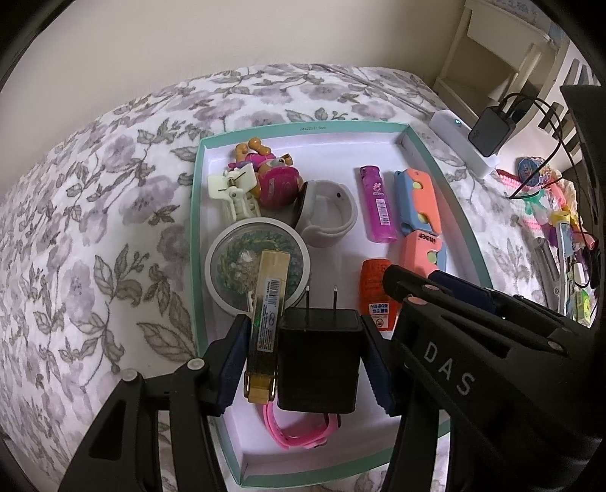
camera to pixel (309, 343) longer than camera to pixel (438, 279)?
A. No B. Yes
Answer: A
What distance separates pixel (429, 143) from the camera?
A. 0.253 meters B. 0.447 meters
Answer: A
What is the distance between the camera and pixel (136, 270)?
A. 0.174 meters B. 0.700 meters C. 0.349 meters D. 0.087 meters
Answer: A
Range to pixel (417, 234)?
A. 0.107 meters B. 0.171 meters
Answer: B
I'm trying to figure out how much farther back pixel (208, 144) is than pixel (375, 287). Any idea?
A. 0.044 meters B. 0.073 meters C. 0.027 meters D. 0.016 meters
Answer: A
